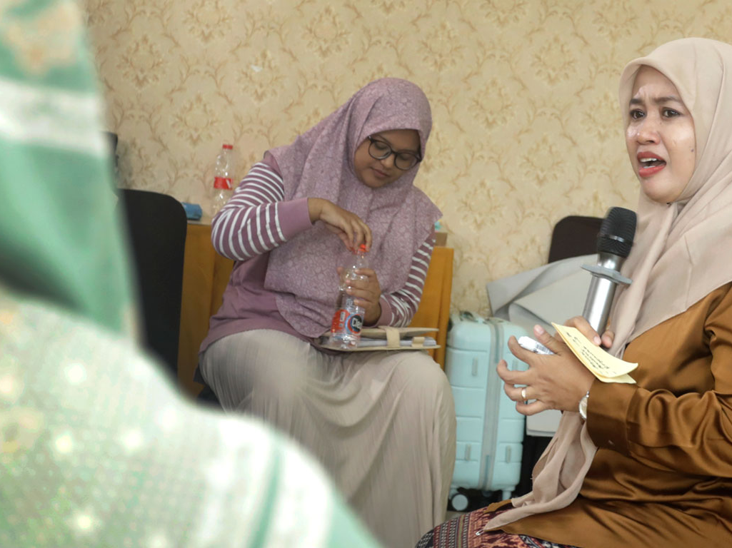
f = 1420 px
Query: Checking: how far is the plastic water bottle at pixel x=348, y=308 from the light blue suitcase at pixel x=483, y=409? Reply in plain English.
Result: The distance is about 2.2 ft.
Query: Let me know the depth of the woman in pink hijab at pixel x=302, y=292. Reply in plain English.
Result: It's 10.2 ft away.
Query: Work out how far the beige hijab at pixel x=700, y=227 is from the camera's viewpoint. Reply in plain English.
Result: Roughly 7.0 ft from the viewpoint.
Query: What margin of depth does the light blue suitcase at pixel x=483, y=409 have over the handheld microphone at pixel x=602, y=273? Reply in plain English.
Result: by 4.7 ft
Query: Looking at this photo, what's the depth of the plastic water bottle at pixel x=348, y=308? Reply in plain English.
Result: The camera is 9.9 ft from the plastic water bottle at pixel x=348, y=308.
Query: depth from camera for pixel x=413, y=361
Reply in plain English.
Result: Roughly 10.1 ft.
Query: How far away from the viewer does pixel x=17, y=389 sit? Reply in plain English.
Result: It's about 3.8 ft away.
